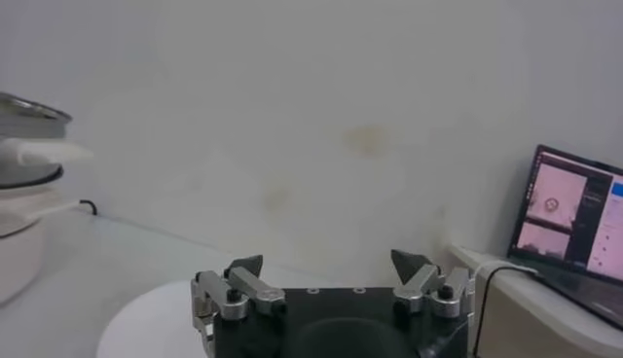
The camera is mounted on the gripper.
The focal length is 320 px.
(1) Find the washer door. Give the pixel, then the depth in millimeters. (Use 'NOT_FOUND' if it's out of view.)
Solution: NOT_FOUND
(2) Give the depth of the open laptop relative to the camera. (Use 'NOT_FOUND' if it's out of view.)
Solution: 676 mm
